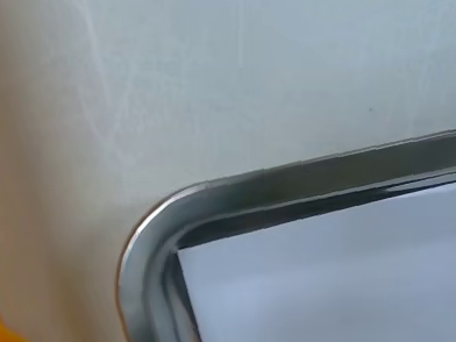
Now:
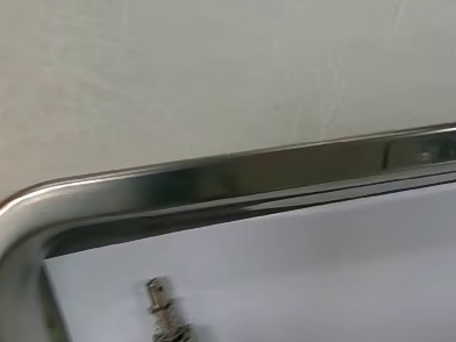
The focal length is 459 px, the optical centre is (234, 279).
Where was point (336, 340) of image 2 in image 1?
[425, 313]
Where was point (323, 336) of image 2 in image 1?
[413, 310]
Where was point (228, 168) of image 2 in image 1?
[340, 164]
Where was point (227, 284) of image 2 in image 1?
[328, 266]
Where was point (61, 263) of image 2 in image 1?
[192, 253]
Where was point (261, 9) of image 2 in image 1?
[355, 26]
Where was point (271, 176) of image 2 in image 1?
[376, 169]
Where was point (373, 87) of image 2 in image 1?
[455, 85]
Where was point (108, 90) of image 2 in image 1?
[227, 105]
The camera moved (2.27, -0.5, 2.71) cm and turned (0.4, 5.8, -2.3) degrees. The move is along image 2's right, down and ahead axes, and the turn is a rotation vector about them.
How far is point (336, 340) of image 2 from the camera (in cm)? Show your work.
In image 1: (425, 313)
Lens distortion: small
With the camera's turn undone = (425, 313) rotated by (-0.4, -5.8, 2.3) degrees = (371, 321)
Disparity in x = 371 - 336 = 35 px
Pixels from centre = 371 - 234 = 137 px
Depth = (focal length × move right - pixels from centre × move ahead) / disparity = (459 × 2.27 - 137 × 2.71) / 35 = (1041.93 - 371.27) / 35 = 670.66 / 35 = 19.2 cm
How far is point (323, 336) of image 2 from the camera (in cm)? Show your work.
In image 1: (413, 310)
Lens distortion: small
With the camera's turn undone = (413, 310) rotated by (-0.4, -5.8, 2.3) degrees = (360, 318)
Disparity in x = 360 - 323 = 37 px
Pixels from centre = 360 - 234 = 126 px
Depth = (focal length × move right - pixels from centre × move ahead) / disparity = (459 × 2.27 - 126 × 2.71) / 37 = (1041.93 - 341.46) / 37 = 700.47 / 37 = 18.9 cm
